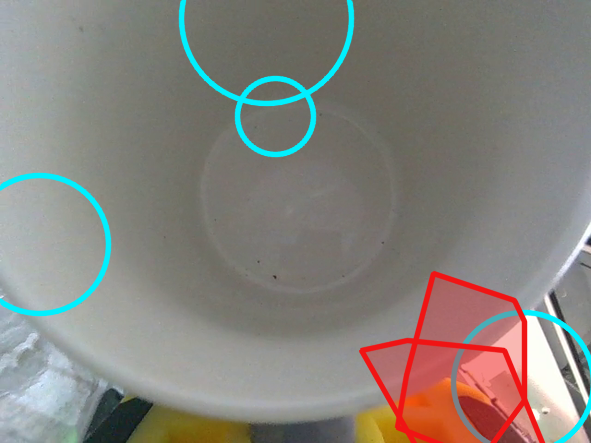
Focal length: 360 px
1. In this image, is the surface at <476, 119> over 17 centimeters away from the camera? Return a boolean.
false
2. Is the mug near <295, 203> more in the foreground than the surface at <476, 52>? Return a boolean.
false
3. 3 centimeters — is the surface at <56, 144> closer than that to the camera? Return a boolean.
false
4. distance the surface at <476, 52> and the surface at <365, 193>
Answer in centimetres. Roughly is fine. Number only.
6
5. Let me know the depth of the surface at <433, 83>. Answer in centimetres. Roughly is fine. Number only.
9
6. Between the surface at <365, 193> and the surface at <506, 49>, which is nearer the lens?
surface at <506, 49>
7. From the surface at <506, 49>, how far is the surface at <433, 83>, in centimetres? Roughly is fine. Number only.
2
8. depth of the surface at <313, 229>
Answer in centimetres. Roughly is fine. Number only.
13
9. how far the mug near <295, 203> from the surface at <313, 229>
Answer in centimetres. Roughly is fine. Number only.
1
